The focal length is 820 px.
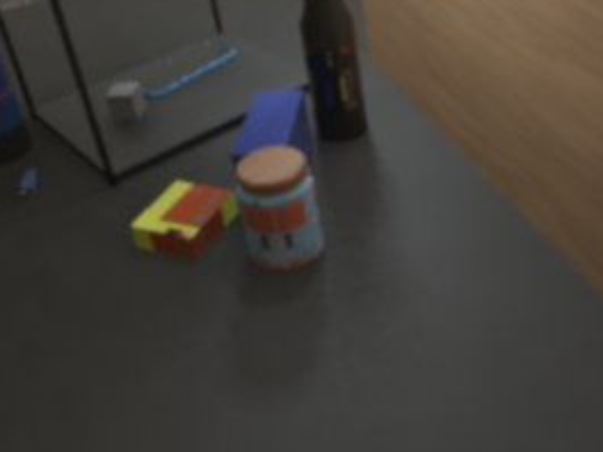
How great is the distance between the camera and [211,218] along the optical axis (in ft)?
2.64

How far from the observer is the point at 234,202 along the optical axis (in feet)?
2.75

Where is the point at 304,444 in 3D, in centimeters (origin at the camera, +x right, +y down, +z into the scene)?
(0.3, 15.2, 60.6)

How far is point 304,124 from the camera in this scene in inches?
35.37

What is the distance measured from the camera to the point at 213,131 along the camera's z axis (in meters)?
0.98

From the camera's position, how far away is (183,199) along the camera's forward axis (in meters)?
0.83

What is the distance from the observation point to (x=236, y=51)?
1151 millimetres

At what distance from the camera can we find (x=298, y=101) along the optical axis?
87.4 cm

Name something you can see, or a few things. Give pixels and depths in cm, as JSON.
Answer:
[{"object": "phone", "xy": [183, 69], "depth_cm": 110.7}, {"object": "box", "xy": [186, 220], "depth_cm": 80.4}]

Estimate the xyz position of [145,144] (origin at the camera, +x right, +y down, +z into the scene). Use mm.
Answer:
(-185, -98, 969)

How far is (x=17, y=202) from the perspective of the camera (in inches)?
36.73
